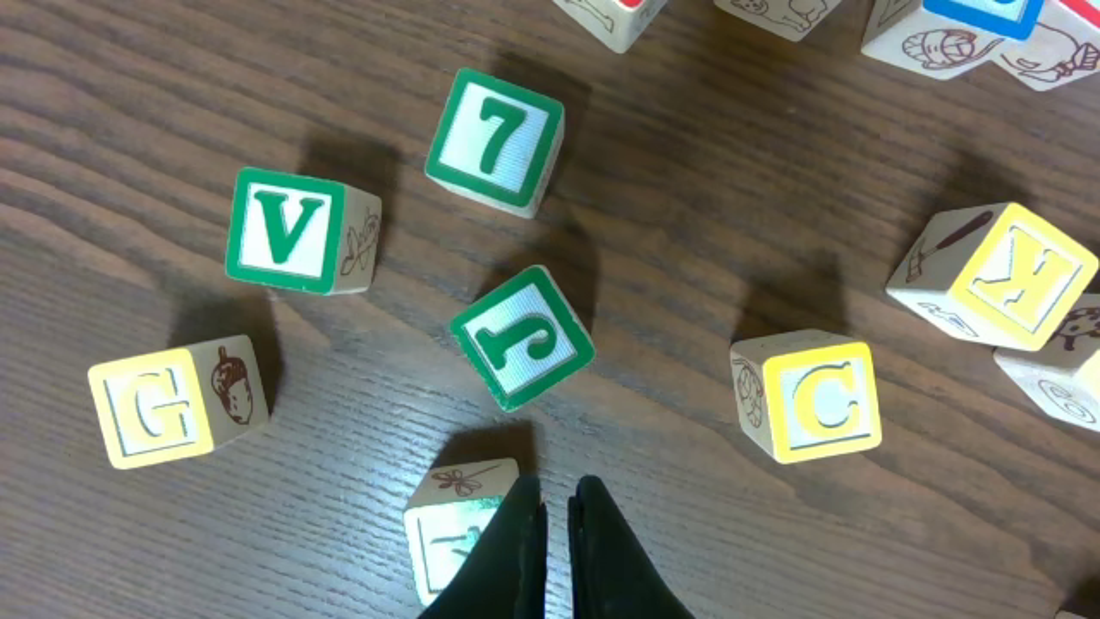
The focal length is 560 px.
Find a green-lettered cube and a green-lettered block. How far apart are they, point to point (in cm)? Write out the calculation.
Green-lettered cube: at (306, 220), depth ≈ 14.8 cm
Green-lettered block: at (521, 334), depth ≈ 15.0 cm
Difference in the image plane ≈ 6.5 cm
Depth difference = 15.0 - 14.8 = 0.2 cm
Straight-line distance = sqrt(difference in the image plane^2 + depth difference^2) = sqrt(6.5^2 + 0.2^2) = 6.5 cm
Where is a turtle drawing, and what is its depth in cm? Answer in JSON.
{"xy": [941, 49], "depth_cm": 15.6}
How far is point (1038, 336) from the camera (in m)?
0.15
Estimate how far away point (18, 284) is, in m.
0.18
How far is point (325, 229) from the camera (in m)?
0.15
